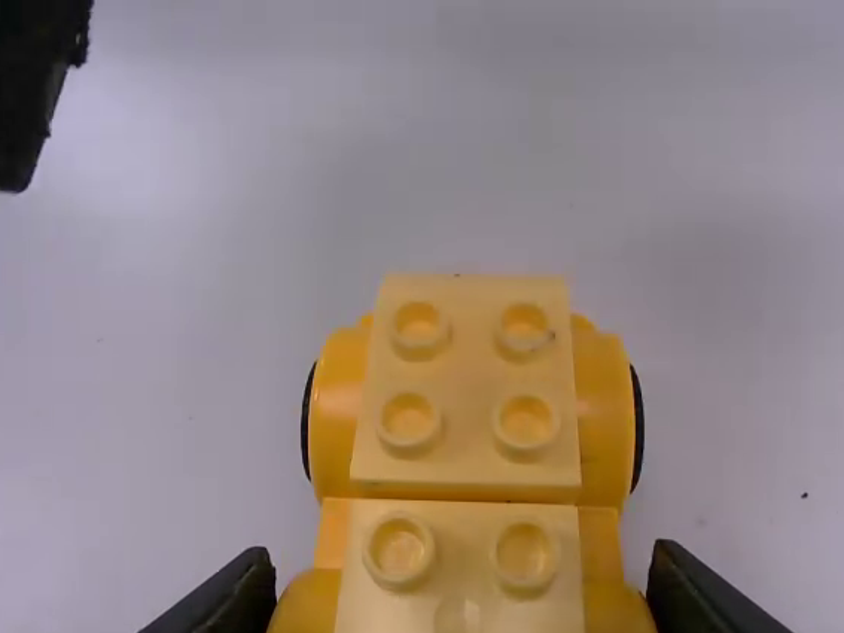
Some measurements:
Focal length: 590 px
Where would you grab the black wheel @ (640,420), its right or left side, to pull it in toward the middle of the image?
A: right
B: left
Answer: B
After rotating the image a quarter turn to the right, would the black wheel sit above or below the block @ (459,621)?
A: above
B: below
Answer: B
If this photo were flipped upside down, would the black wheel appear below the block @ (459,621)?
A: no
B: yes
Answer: B
